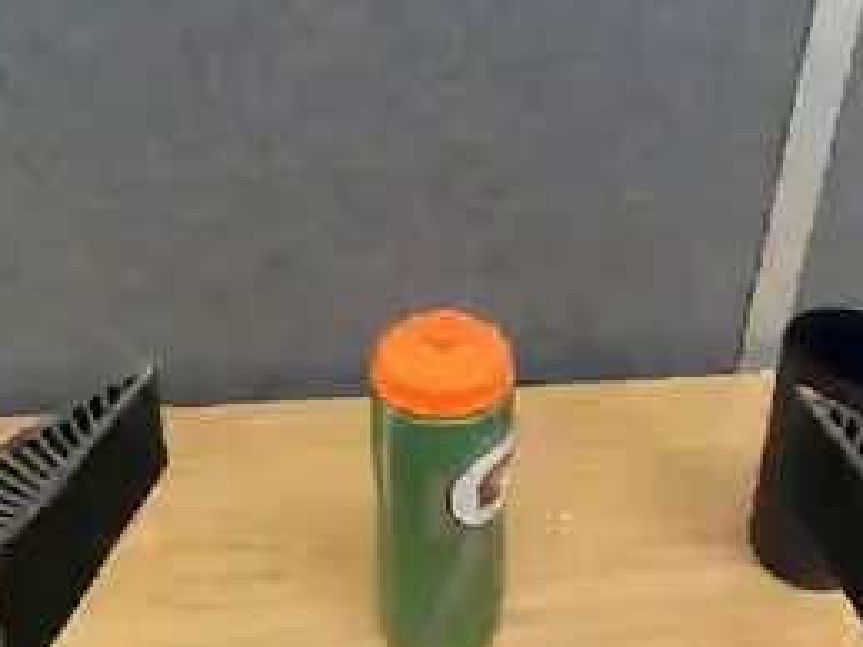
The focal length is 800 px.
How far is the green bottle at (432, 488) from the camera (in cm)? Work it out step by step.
Actual size ≈ 7.0 cm
Edges: (374, 488), (508, 488)
Apparent size = 508 - 374 = 134 px
Distance = focal length * actual size / apparent size = 800 * 7.0 / 134 = 41.8 cm
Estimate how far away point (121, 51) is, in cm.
56.2
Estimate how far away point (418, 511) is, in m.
0.411
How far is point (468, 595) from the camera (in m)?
0.442
